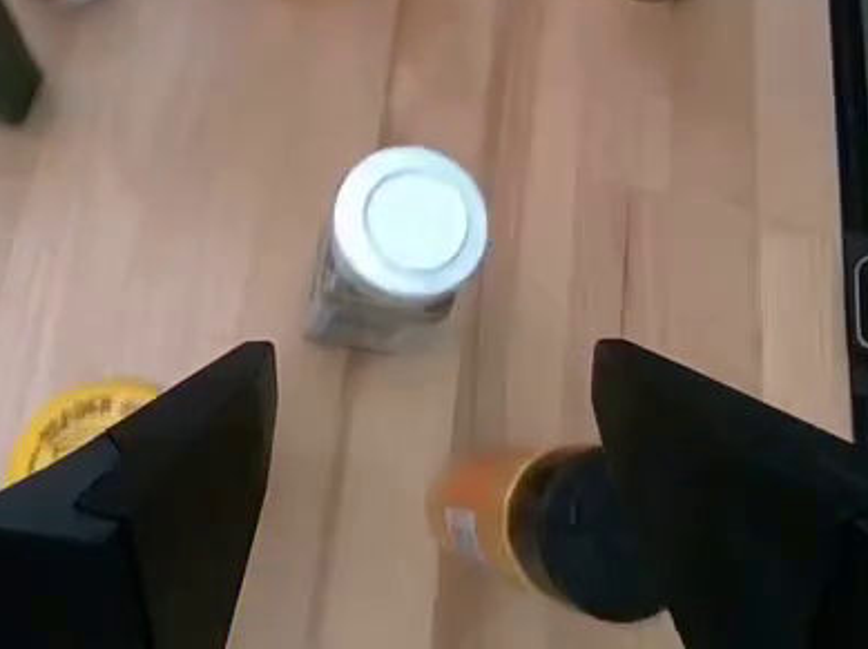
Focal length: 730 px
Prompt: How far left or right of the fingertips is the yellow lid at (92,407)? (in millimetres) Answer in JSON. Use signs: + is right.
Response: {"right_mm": -75}

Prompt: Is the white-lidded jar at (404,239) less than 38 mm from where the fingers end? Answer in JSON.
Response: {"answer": false}

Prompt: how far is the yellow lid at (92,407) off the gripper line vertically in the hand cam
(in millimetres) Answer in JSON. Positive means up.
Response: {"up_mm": -40}

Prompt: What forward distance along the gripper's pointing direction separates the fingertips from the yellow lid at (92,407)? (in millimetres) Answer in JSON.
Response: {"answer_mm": 56}

